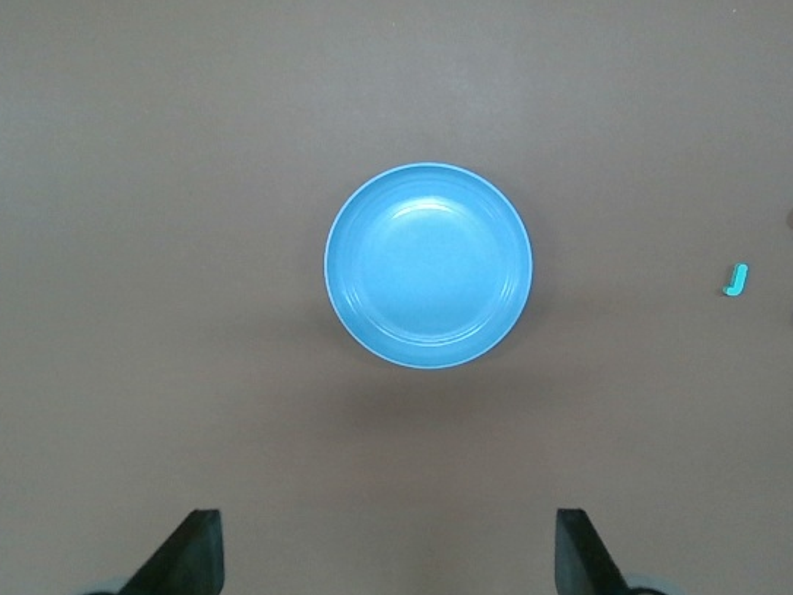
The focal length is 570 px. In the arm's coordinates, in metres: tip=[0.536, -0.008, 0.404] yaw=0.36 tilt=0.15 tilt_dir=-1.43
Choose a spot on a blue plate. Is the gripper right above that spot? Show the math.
Blue plate: pixel (427, 253)
Where the gripper would land: (429, 273)
Gap right in the image ≈ -0.001 m
Gap up in the image ≈ 0.020 m
Image right, in the arm's axes = (cos(yaw), sin(yaw)) = (cos(0.36), sin(0.36)) = (0.936, 0.352)
Image up, in the arm's axes = (-sin(yaw), cos(yaw)) = (-0.352, 0.936)
Move = gap right * image right + gap up * image up = -0.001 * (0.936, 0.352) + 0.020 * (-0.352, 0.936) = (-0.008, 0.018) m
Goal = tip + move = (0.536, -0.008) + (-0.008, 0.018) = (0.528, 0.010) m
Length of the move = sqrt((-0.008)^2 + 0.018^2) = 0.01970 m
Lined up (within 0.02 m)? 0.01970 < 0.02, so yes
